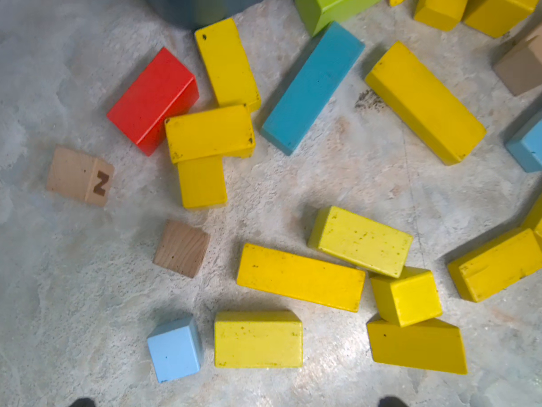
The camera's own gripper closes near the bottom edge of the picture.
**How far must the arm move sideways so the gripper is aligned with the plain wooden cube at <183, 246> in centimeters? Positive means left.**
+3.5

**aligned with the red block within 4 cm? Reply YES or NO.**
NO

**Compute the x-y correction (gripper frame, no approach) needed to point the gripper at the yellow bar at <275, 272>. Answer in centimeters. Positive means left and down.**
-2.7, +3.0

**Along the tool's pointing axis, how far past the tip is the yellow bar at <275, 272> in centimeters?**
11.7

